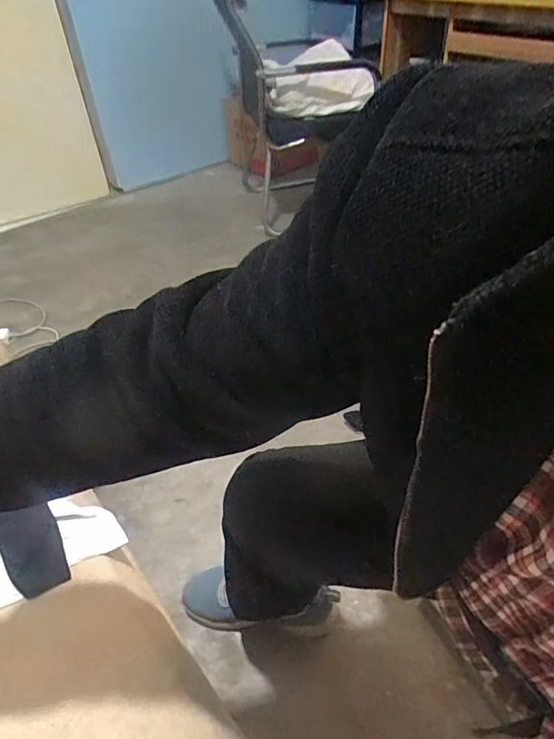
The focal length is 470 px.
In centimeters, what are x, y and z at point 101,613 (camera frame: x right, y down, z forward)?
(-20.2, 28.1, 54.3)

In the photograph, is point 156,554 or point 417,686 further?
point 156,554

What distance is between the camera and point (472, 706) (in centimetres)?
73.3

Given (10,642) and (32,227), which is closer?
(10,642)

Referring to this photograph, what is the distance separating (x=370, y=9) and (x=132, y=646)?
5.282ft

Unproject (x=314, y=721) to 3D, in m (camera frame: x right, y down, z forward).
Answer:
(0.059, 0.560, 0.751)

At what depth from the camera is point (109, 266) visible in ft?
6.11

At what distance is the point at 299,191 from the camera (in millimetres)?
2114

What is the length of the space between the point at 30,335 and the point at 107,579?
3.826 ft

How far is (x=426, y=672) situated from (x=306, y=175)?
76.49 inches

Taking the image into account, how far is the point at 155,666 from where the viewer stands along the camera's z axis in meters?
0.51

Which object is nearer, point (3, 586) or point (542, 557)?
point (542, 557)

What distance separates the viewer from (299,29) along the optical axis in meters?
1.68

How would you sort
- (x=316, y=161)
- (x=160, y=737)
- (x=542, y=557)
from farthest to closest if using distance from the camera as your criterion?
(x=316, y=161), (x=160, y=737), (x=542, y=557)

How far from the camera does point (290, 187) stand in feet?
6.68

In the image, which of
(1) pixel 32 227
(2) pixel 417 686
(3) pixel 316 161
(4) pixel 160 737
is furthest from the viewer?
(3) pixel 316 161

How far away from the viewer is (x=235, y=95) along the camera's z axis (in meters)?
1.87

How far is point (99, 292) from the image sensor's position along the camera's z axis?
1.80 m

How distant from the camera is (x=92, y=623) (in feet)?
1.76

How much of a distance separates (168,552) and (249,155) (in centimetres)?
175.6

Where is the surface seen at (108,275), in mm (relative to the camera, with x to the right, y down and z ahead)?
(-654, -364, 1833)

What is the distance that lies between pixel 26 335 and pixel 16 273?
1.302 feet

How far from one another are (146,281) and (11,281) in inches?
18.79
